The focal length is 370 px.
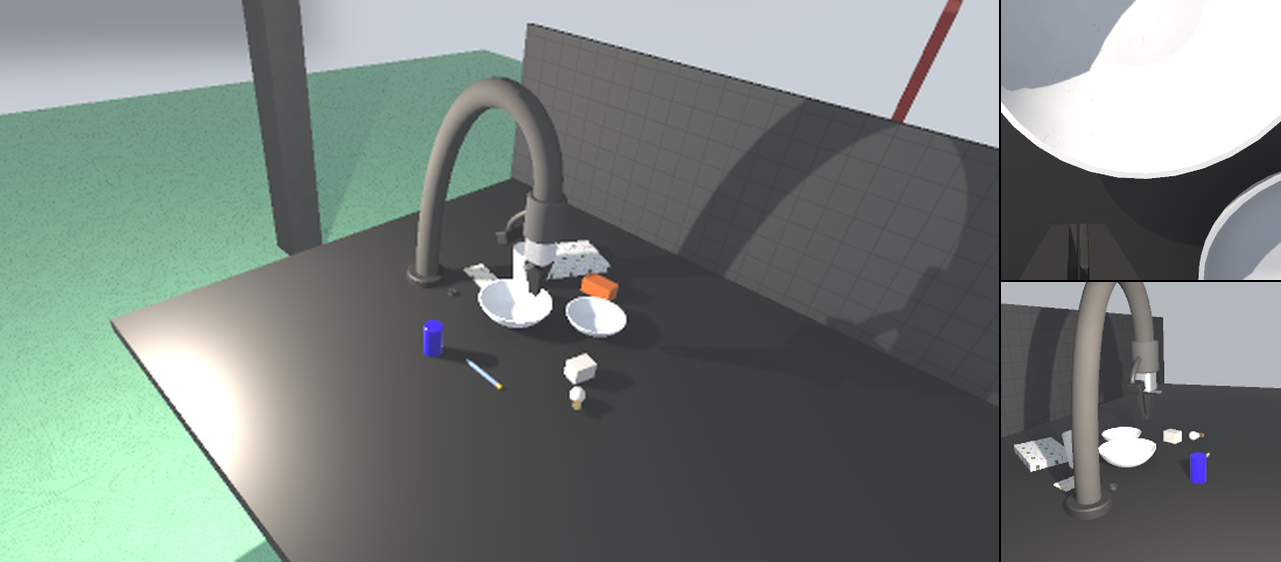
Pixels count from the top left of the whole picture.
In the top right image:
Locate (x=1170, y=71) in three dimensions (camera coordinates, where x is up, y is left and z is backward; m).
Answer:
(0.036, -0.015, -0.197)

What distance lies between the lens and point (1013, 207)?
0.713 ft

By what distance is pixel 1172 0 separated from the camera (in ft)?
0.605

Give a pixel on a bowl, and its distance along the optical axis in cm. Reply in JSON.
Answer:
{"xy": [1150, 33], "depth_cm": 18.9}

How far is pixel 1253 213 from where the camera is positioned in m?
0.241

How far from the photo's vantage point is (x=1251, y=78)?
0.609 feet

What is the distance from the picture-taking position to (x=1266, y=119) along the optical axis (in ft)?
0.576

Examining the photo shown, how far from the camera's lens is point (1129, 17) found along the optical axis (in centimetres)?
18.4

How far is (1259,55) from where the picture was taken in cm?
18.5

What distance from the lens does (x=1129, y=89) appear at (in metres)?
0.195
